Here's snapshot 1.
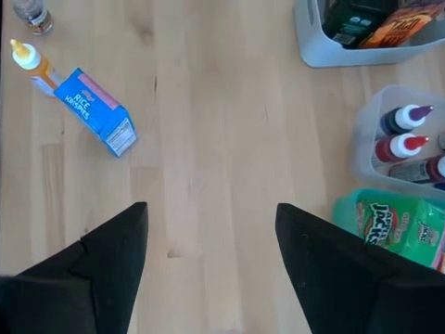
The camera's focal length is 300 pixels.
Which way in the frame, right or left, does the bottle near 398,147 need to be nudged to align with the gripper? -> left
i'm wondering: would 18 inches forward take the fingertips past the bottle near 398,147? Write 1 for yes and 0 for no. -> 1
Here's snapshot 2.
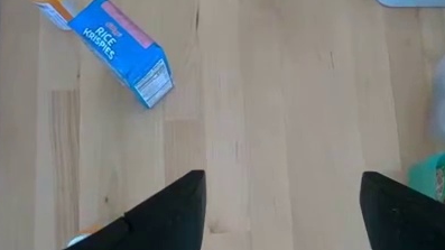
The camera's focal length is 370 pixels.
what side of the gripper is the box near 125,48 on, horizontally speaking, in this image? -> left
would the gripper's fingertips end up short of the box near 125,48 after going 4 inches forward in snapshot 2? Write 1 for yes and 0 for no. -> 1
